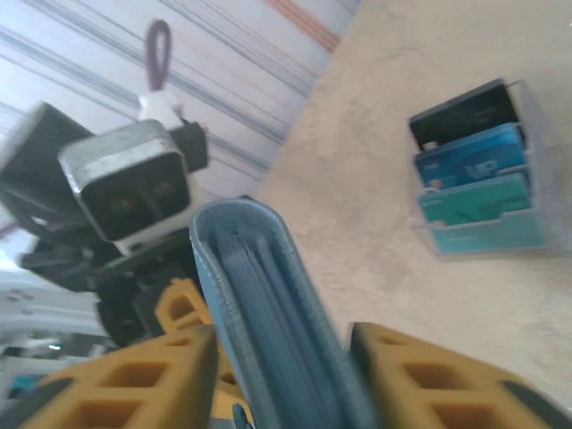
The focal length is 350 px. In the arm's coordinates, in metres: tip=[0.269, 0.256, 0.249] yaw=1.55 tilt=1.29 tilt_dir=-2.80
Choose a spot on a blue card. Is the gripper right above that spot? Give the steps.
Blue card: pixel (474, 158)
Spot straight below the gripper: (286, 339)
Offset right in the image ≈ 0.014 m
Offset up in the image ≈ 0.178 m
Image right, in the arm's axes = (cos(yaw), sin(yaw)) = (cos(1.55), sin(1.55)) = (0.021, 1.000)
Image up, in the arm's axes = (-sin(yaw), cos(yaw)) = (-1.000, 0.021)
Move = offset right × image right + offset up × image up = 0.014 × (0.021, 1.000) + 0.178 × (-1.000, 0.021) = (-0.178, 0.018) m
Target = tip + move = (0.269, 0.256) + (-0.178, 0.018) = (0.091, 0.274) m
Distance to move = √((-0.178)² + 0.018²) = 0.179 m
Lined up (within 0.02 m)? 0.179 ≥ 0.02, so no
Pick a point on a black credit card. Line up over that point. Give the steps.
Black credit card: pixel (485, 107)
Spot straight below the gripper: (286, 339)
Offset right in the image ≈ 0.041 m
Offset up in the image ≈ 0.206 m
Image right, in the arm's axes = (cos(yaw), sin(yaw)) = (cos(1.55), sin(1.55)) = (0.021, 1.000)
Image up, in the arm's axes = (-sin(yaw), cos(yaw)) = (-1.000, 0.021)
Move = offset right × image right + offset up × image up = 0.041 × (0.021, 1.000) + 0.206 × (-1.000, 0.021) = (-0.205, 0.045) m
Target = tip + move = (0.269, 0.256) + (-0.205, 0.045) = (0.064, 0.301) m
Distance to move = √((-0.205)² + 0.045²) = 0.210 m
Lined up to begin with (within 0.02 m)? 0.210 ≥ 0.02, so no
